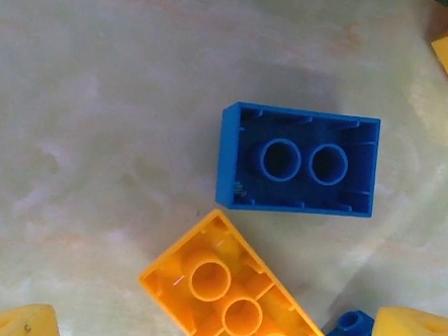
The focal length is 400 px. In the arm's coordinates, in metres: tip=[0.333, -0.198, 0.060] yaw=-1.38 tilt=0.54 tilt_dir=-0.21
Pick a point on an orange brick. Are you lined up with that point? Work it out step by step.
Orange brick: at (236, 312)
Going straight down, the gripper lands at: (197, 275)
Offset right in the picture: about 0.014 m
Offset up in the picture: about -0.013 m
Picture right, in the arm's axes = (cos(yaw), sin(yaw)) = (cos(-1.38), sin(-1.38)) = (0.190, -0.982)
Picture up, in the arm's axes = (-sin(yaw), cos(yaw)) = (0.982, 0.190)
Move = offset right * picture right + offset up * picture up = 0.014 * (0.190, -0.982) + (-0.013) * (0.982, 0.190) = (-0.010, -0.016) m
New position = tip + move = (0.333, -0.198) + (-0.010, -0.016) = (0.323, -0.214) m
Distance to move = sqrt((-0.010)^2 + (-0.016)^2) = 0.019 m
Lined up (within 0.02 m)? 0.019 < 0.02, so yes
